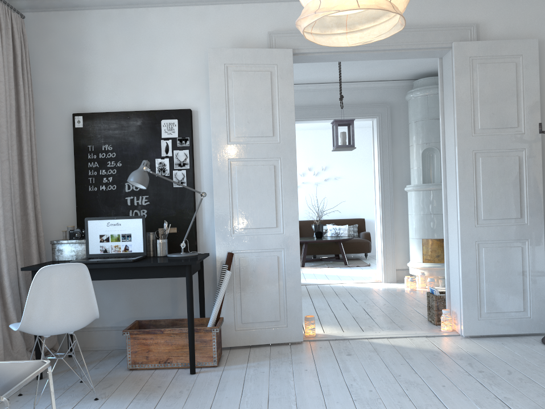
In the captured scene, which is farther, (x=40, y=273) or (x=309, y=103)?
(x=309, y=103)

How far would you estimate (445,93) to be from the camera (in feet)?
14.0

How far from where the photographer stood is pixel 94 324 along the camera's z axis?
408cm

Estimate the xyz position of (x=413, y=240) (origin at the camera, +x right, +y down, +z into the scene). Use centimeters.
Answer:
(188, 49, 670)

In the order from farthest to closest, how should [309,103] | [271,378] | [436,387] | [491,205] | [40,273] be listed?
[309,103] → [491,205] → [271,378] → [436,387] → [40,273]

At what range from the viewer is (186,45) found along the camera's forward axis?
4.10 meters

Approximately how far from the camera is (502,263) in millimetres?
3982

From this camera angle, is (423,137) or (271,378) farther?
(423,137)

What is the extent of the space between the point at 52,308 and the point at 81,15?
2.50 m

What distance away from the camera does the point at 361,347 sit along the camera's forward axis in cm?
384

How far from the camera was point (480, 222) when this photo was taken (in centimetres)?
400

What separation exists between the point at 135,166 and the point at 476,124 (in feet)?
8.95

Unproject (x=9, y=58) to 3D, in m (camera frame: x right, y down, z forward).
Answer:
(-1.92, -1.07, 3.72)

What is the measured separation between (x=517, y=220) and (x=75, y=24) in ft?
12.7

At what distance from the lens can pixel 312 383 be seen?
122 inches

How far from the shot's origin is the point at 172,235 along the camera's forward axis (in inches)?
159

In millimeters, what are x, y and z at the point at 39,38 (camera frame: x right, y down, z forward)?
(-1885, -1339, 4114)

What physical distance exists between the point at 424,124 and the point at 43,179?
4.66 metres

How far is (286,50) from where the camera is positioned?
13.2 ft

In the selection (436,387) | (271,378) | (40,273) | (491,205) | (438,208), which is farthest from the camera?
(438,208)

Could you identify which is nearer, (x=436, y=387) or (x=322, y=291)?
(x=436, y=387)

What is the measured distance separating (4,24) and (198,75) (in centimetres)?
143

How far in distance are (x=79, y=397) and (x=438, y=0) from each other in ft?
12.8
